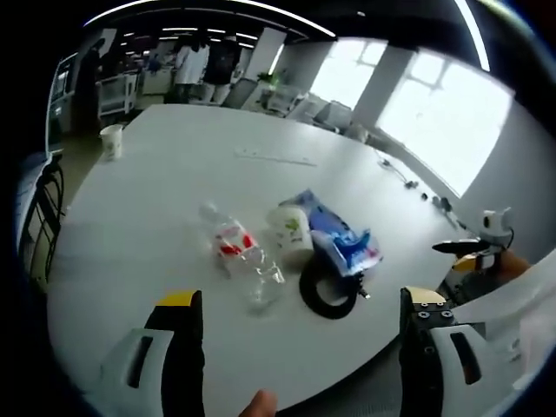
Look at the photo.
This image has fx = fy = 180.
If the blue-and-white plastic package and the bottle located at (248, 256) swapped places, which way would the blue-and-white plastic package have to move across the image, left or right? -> left
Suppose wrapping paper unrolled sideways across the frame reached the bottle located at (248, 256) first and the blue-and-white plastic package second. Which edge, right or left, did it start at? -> left
